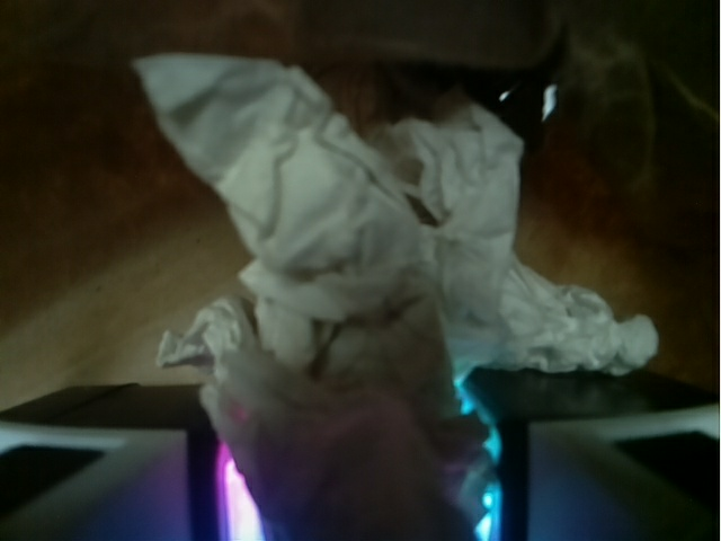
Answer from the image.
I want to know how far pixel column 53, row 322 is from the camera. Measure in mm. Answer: ~62 millimeters
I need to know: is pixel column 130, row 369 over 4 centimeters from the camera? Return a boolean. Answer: True
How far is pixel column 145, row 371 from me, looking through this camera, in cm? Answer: ~6.3 centimeters
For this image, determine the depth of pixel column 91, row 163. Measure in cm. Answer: ~6.1 centimeters
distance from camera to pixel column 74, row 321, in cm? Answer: ~6.3 centimeters
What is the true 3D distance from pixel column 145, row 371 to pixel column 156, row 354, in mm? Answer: ~3 millimeters
